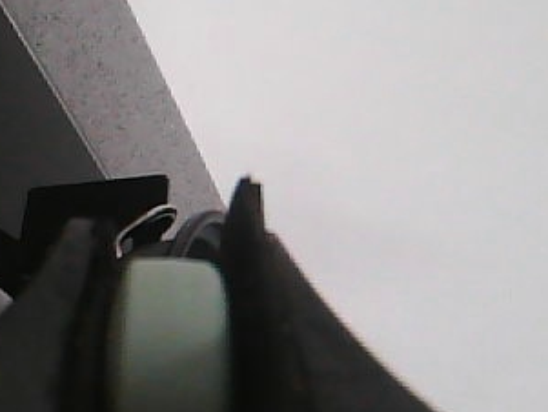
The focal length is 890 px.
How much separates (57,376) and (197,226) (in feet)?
0.59

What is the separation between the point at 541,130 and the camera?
479 mm

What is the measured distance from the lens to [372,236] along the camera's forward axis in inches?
22.55

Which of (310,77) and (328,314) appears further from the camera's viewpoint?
(310,77)

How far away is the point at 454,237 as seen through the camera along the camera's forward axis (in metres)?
0.56

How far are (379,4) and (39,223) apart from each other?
210mm

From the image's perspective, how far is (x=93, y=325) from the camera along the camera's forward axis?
101 millimetres

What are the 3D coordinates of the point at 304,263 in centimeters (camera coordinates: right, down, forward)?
(2.0, 3.7, 60.8)

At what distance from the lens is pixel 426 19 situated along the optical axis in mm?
426

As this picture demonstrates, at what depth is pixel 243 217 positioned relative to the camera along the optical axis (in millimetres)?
123

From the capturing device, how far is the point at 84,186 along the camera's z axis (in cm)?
29.1

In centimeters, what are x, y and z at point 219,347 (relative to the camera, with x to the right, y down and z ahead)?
(-0.6, 1.6, 10.3)

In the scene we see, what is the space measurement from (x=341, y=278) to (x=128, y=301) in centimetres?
51.7

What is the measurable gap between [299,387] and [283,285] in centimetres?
2.2

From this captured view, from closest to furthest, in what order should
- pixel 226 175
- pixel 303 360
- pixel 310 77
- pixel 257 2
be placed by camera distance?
1. pixel 303 360
2. pixel 257 2
3. pixel 310 77
4. pixel 226 175

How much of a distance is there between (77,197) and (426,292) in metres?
0.37

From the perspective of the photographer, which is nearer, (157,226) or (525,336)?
(157,226)

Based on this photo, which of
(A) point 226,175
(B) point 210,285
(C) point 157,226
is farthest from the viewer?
(A) point 226,175

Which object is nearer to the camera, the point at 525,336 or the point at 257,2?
the point at 257,2

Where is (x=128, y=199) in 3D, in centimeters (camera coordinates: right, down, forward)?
(-4.6, -0.2, 28.1)

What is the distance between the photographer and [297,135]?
50.4cm

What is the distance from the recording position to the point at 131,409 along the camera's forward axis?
0.10 m

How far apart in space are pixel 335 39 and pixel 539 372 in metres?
0.35
